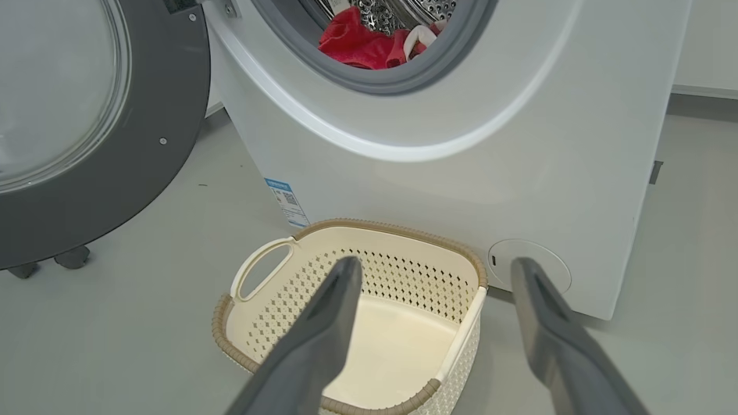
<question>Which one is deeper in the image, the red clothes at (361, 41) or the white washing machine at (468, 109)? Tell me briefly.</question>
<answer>The red clothes is more distant.</answer>
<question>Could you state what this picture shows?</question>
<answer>The picture shows a robot gripper above an empty laundry basket in front of an open washing machine with fabric inside.</answer>
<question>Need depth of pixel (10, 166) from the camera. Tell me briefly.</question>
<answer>About 40.2 centimetres from the camera.</answer>
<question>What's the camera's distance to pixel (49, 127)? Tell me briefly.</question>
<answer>The depth is 41.8 centimetres.</answer>
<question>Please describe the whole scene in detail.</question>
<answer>A white front-loading appliance stands on a pale grey floor with its dark-rimmed door open, and red and white fabric is visible inside the drum. An empty cream basket with a tan braided rim and perforated sides sits on the floor in front of it. Two dark gripper fingers extend into the view from the bottom edge.</answer>
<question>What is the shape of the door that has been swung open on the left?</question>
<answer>The door is round.</answer>
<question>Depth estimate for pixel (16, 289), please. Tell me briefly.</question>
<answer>Around 85.5 centimetres.</answer>
